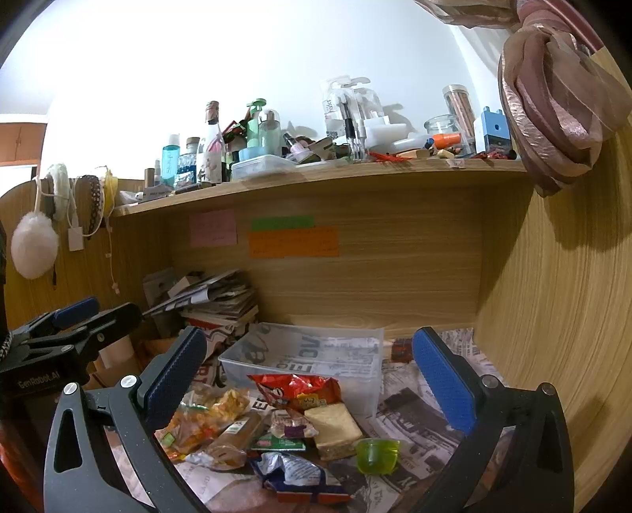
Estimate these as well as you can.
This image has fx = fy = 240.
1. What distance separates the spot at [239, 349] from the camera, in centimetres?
40.4
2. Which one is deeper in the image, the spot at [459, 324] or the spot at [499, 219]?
spot at [459, 324]
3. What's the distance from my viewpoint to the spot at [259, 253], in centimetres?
54.7
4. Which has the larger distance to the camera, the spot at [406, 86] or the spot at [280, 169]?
spot at [406, 86]
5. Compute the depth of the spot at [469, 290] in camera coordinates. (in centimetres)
43.8
